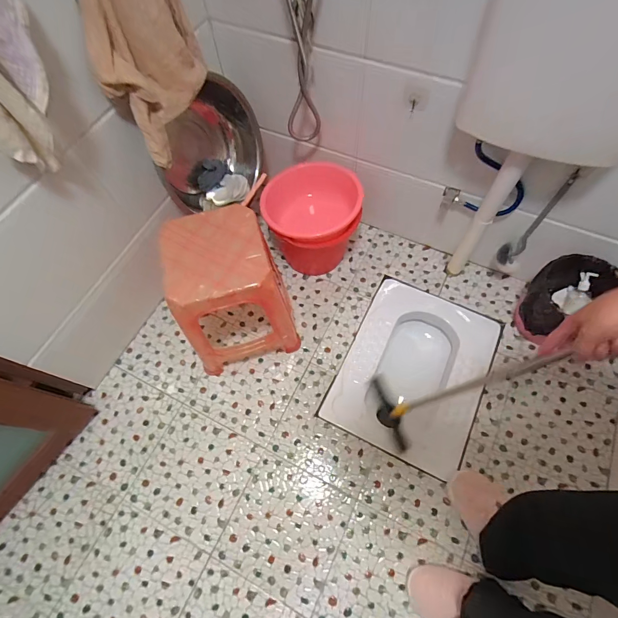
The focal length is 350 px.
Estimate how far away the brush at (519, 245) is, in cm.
99.3
